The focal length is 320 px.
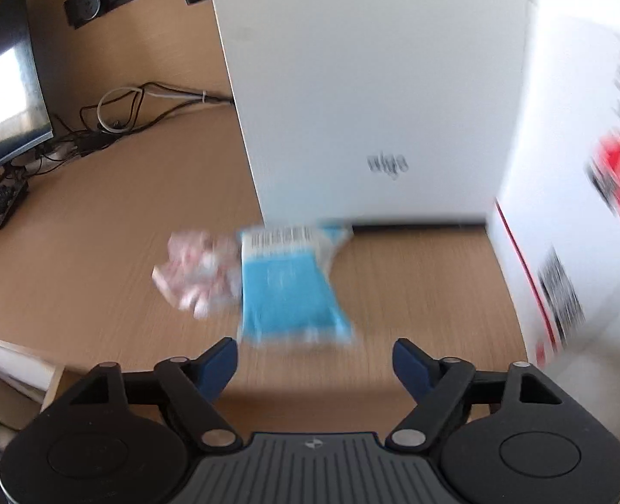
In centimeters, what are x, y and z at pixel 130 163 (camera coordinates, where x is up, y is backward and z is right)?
(16.1, -50.1, -32.0)

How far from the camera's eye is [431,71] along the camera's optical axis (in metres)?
0.179

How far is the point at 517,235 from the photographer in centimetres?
21.6

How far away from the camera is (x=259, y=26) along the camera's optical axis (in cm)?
16.6

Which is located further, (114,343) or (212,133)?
(212,133)

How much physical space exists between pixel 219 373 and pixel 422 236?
232 millimetres

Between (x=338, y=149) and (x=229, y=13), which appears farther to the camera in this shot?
(x=338, y=149)

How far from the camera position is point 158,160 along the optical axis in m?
0.487

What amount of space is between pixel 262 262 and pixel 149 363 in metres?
0.126

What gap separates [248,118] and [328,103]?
0.189 ft

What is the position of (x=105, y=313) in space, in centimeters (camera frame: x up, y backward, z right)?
(-5.8, -26.8, -20.1)

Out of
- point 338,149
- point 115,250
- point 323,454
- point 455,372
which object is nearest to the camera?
point 323,454

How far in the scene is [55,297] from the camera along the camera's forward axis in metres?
0.292

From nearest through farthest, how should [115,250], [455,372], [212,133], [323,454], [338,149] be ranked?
[323,454], [455,372], [338,149], [115,250], [212,133]

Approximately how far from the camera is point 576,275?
13.9 cm

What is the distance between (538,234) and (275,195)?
0.677 feet

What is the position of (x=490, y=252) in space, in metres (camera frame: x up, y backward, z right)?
(0.001, -0.263, 0.164)

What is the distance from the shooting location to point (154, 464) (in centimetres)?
4.4

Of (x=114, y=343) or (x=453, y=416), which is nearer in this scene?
(x=453, y=416)

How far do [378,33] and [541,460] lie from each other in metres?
0.215

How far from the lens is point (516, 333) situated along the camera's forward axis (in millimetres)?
205

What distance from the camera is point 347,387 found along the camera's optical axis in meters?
0.200

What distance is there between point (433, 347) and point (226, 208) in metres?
0.260
